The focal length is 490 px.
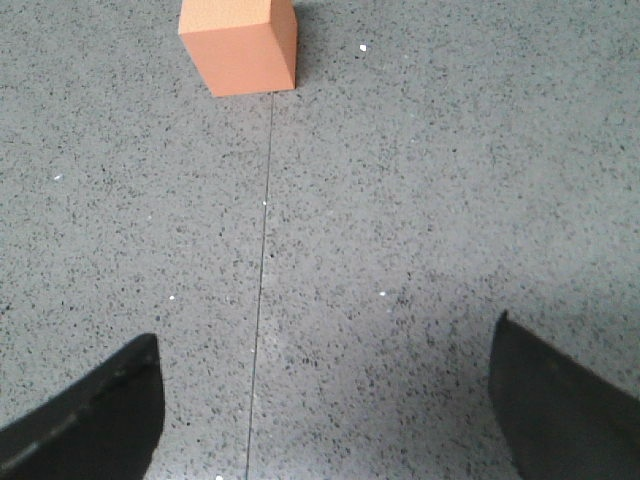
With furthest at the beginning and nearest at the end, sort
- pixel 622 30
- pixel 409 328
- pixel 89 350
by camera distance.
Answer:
pixel 622 30
pixel 89 350
pixel 409 328

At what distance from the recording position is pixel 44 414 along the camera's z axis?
8.0 cm

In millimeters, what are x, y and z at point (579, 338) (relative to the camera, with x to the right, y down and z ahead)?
(136, 57, 257)

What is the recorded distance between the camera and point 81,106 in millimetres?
375

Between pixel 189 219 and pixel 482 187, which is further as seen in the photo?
pixel 189 219

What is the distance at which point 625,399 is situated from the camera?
79 mm

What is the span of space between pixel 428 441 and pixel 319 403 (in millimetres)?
58

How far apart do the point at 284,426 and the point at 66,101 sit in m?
0.291

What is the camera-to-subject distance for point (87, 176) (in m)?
0.348

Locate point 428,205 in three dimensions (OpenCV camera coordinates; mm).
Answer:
(68, -14, 298)

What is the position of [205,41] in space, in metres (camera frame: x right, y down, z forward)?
(-0.069, -0.116, 0.307)

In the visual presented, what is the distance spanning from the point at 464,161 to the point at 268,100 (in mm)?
142

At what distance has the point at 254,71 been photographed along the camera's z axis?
331 mm

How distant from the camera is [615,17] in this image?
33.0cm

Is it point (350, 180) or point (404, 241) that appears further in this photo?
point (350, 180)

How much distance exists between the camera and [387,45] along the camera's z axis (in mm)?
351

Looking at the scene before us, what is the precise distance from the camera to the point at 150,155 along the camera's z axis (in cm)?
34.6

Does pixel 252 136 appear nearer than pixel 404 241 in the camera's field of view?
No

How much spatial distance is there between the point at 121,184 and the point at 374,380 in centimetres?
21.3

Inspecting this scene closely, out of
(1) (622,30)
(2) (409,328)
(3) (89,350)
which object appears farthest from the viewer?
(1) (622,30)

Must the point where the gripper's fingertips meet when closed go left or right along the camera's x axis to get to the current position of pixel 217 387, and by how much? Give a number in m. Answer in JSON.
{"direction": "left", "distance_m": 0.058}

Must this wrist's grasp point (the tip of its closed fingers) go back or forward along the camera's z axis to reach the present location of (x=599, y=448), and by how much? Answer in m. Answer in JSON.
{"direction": "back", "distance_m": 0.043}

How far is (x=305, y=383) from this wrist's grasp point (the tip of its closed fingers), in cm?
16.2

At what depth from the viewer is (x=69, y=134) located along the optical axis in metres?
0.366

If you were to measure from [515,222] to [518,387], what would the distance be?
0.666ft

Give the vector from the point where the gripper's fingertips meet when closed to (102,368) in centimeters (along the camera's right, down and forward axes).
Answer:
(-4.4, -0.5, -2.1)

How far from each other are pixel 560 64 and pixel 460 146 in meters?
0.088
